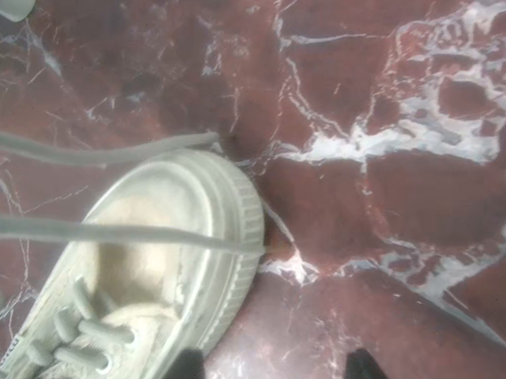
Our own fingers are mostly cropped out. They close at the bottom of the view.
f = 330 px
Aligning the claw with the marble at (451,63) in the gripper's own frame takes 4 inches right and 2 inches up.
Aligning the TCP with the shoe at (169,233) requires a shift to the left.
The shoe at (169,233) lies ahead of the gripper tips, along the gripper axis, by 3 inches.
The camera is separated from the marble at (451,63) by 7 inches.
